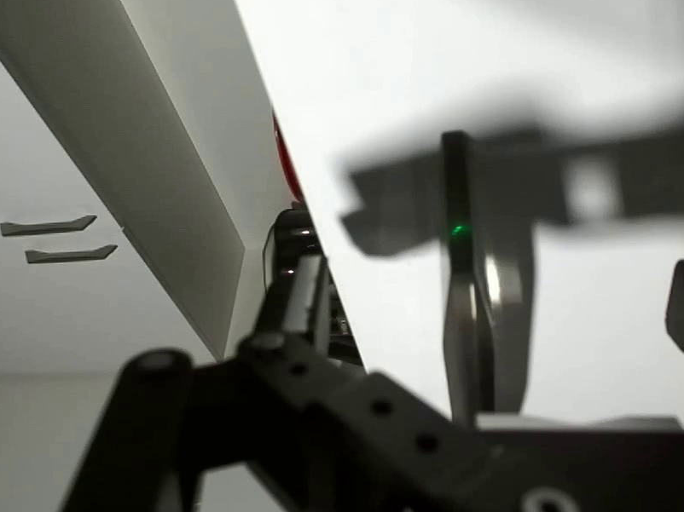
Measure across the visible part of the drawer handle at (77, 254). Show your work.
True size ≈ 15.6 cm
Endpoints: (26, 257), (112, 252)
Size in the image = √((112 - 26)² + (257 - 252)²) = 86 px
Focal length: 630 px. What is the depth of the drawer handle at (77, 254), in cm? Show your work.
Distance from the camera = focal length · true size / size in the image = 630 · 15.6 / 86 = 114.3 cm
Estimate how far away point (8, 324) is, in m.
1.300
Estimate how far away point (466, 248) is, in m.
0.165
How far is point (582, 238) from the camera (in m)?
0.174
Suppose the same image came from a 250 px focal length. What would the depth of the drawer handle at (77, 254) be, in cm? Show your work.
Distance from the camera = focal length · true size / size in the image = 250 · 15.6 / 86 = 45.3 cm
